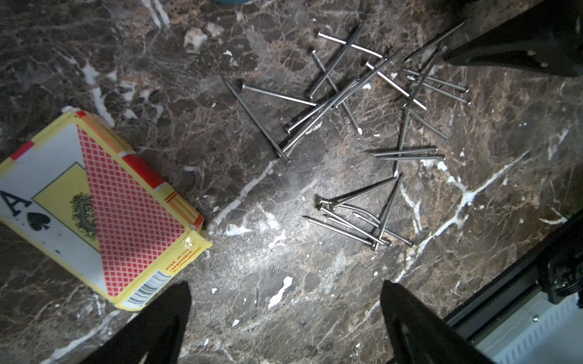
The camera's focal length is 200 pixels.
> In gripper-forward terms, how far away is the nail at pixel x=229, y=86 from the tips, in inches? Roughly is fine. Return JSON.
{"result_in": 4}
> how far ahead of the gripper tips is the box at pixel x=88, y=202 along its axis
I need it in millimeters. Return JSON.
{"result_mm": 37}
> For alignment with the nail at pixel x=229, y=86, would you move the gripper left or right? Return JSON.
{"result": "left"}
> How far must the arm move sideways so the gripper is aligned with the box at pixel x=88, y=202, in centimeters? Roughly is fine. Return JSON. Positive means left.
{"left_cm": 11}
